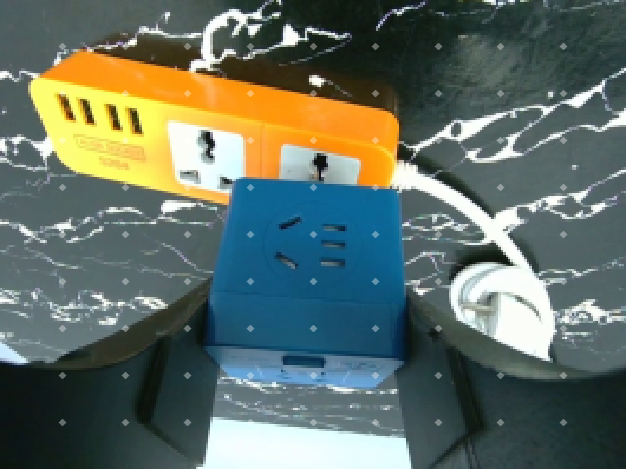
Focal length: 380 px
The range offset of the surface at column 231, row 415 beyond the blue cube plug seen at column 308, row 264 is 36 cm.
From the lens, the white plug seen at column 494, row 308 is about 21 cm away.
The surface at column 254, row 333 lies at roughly 11 cm from the camera.
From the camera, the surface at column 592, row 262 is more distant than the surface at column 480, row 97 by 5 cm.
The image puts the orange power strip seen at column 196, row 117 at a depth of 16 cm.
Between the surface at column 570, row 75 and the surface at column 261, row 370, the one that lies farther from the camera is the surface at column 570, row 75.
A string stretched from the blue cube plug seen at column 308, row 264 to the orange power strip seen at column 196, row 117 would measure 8 cm.
